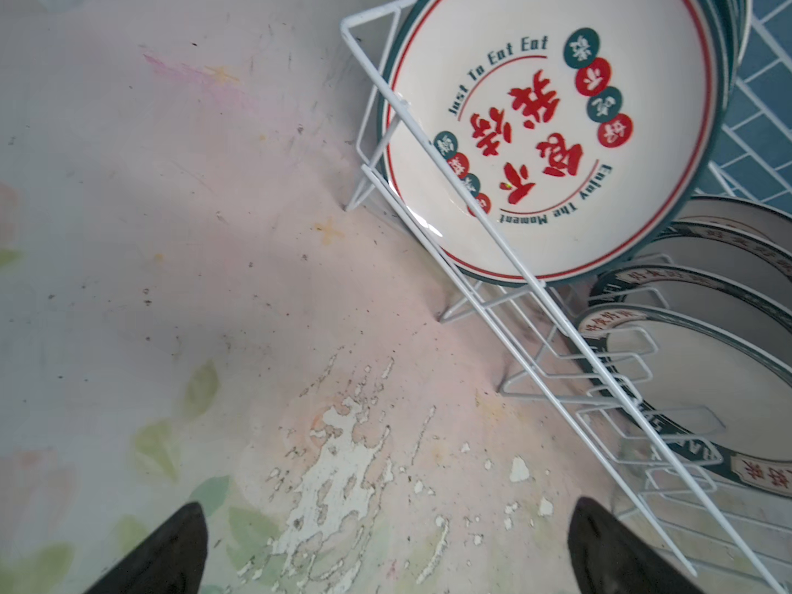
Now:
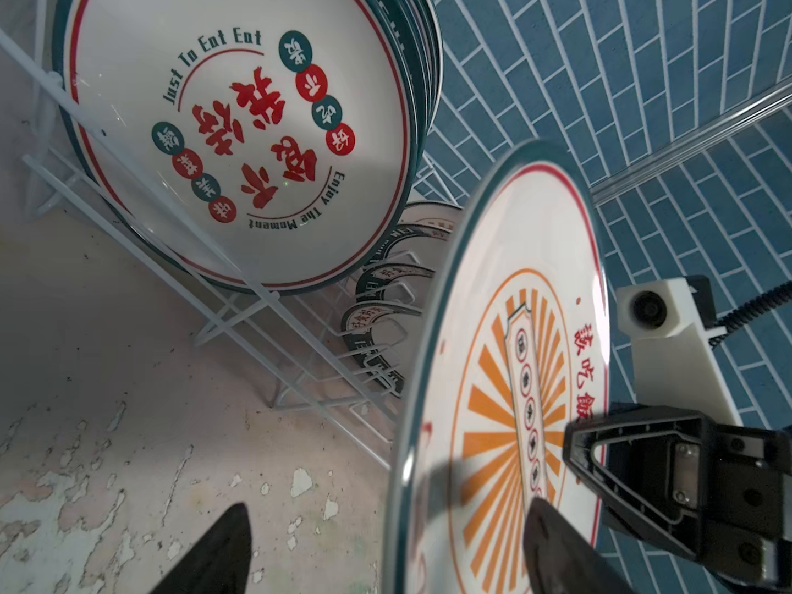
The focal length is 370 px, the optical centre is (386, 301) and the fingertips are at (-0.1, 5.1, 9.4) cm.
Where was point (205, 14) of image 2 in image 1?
[501, 28]
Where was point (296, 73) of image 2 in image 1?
[578, 69]
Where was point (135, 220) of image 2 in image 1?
[411, 214]
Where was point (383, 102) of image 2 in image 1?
[677, 81]
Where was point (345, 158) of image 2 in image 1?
[616, 150]
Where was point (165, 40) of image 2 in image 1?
[460, 61]
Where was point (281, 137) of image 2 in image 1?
[549, 135]
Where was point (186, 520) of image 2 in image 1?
[428, 466]
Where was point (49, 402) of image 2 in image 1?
[351, 347]
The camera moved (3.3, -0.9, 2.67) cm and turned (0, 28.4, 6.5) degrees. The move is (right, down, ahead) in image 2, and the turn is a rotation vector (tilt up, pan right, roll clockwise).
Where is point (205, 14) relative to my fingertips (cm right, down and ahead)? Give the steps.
In image 1: (501, 28)
Lens distortion: small
With the camera's turn undone = (501, 28) rotated by (0, -28.4, -6.5) degrees = (282, 29)
Disparity in x = 282 - 205 = 77 px
Pixels from centre = 282 - 386 = -104 px
Depth = (focal length * move right - pixels from centre * move ahead) / disparity = (370 * 3.3 - (-104) * 2.67) / 77 = (1221 - (-277.68)) / 77 = 1498.68 / 77 = 19.5 cm
Right of the camera: about -9.5 cm
Down from the camera: about -14.2 cm
Offset = (right, down, depth) - fingertips = (-9.5, -14.2, 19.5) - (-0.1, 5.1, 9.4) = (-9.4, -19.3, 10.1) cm
Between the fingers? no
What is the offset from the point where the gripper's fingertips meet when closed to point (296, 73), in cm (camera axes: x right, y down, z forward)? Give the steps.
In image 1: (578, 69)
Lens distortion: small
With the camera's turn undone = (578, 69) rotated by (0, -28.4, -6.5) degrees = (356, 83)
Disparity in x = 356 - 296 = 60 px
Pixels from centre = 356 - 386 = -30 px
Depth = (focal length * move right - pixels from centre * move ahead) / disparity = (370 * 3.3 - (-30) * 2.67) / 60 = (1221 - (-80.1)) / 60 = 1301.1 / 60 = 21.7 cm
Right of the camera: about -5.3 cm
Down from the camera: about -12.6 cm
Offset = (right, down, depth) - fingertips = (-5.3, -12.6, 21.7) - (-0.1, 5.1, 9.4) = (-5.2, -17.7, 12.3) cm
Between the fingers? no
